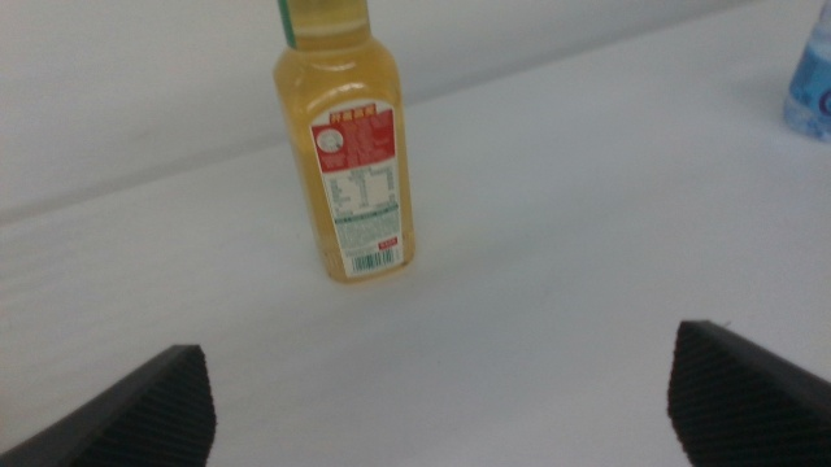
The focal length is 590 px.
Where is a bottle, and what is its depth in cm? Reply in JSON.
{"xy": [335, 70], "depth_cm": 28.3}
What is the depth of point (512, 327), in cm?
33.9
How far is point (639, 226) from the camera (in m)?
0.390
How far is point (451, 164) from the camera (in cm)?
45.8
